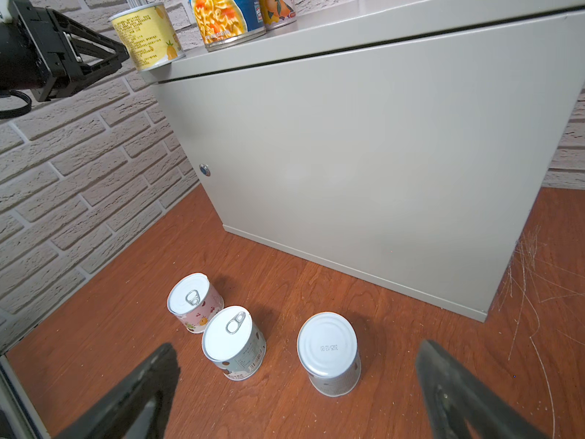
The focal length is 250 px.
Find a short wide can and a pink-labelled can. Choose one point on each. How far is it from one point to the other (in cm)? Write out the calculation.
Short wide can: pixel (326, 343), depth ≈ 30.8 cm
Pink-labelled can: pixel (195, 300), depth ≈ 40.9 cm
Offset in the image plane ≈ 20.6 cm
Depth offset = 40.9 - 30.8 = 10.1 cm
Distance = √(offset in the image plane² + depth offset²) = √(20.6² + 10.1²) = 22.9 cm
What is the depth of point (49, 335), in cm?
51.3
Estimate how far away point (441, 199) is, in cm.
26.0
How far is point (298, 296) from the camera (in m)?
0.438
